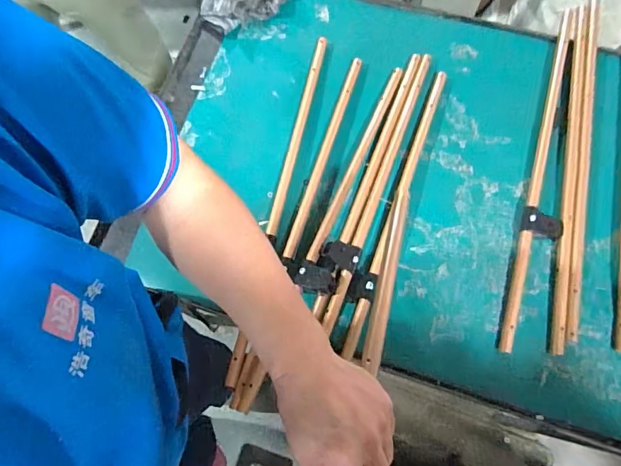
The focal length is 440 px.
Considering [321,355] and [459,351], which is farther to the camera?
[459,351]

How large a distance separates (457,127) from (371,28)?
244mm

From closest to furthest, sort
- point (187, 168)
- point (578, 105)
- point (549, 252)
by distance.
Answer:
point (187, 168), point (549, 252), point (578, 105)

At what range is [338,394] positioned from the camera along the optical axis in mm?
340

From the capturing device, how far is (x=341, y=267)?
0.641 m

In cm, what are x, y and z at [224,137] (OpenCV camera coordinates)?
(-14.8, -16.4, 75.1)

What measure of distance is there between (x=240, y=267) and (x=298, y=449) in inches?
5.72

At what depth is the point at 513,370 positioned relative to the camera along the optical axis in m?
0.639

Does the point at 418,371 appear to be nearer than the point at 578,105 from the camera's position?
Yes

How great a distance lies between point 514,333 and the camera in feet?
2.147

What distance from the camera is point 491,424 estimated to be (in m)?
1.289

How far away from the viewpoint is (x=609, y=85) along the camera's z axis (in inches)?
31.19

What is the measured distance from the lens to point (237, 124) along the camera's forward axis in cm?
76.1

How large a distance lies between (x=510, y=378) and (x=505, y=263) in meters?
0.169

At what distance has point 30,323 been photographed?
0.681ft

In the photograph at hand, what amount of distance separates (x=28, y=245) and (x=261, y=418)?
126.8 cm

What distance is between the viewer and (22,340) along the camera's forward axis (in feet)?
0.670

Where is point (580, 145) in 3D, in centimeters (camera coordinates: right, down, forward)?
(44.4, -14.4, 74.7)

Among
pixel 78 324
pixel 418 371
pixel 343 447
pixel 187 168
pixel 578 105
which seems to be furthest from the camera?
pixel 578 105

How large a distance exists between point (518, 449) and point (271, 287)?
1.249 m

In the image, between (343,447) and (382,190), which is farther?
(382,190)

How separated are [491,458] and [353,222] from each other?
98.8cm

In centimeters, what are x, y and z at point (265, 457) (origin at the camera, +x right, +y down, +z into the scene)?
(-13.9, 68.1, 132.9)
